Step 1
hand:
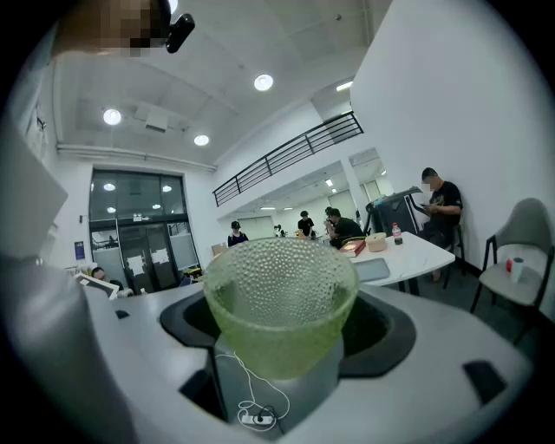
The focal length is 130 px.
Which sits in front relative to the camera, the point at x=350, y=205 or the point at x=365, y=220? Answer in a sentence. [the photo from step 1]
That's the point at x=365, y=220.
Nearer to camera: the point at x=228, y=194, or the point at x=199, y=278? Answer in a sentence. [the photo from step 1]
I'd say the point at x=199, y=278.
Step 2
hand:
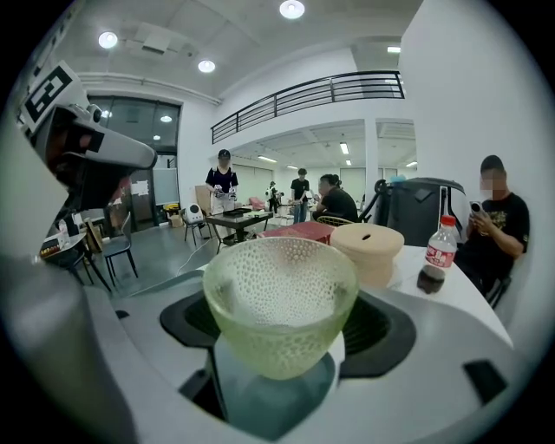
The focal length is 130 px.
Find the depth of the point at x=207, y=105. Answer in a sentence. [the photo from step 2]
That's 3.96 meters.
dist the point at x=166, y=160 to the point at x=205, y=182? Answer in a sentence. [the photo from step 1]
It's about 1.99 meters.
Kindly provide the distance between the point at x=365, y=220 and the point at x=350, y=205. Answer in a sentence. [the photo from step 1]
The distance is about 4.47 meters.
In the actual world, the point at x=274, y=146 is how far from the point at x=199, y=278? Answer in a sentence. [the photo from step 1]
The distance is about 5.24 meters.
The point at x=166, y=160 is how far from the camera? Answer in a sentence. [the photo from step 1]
It's 4.01 meters away.
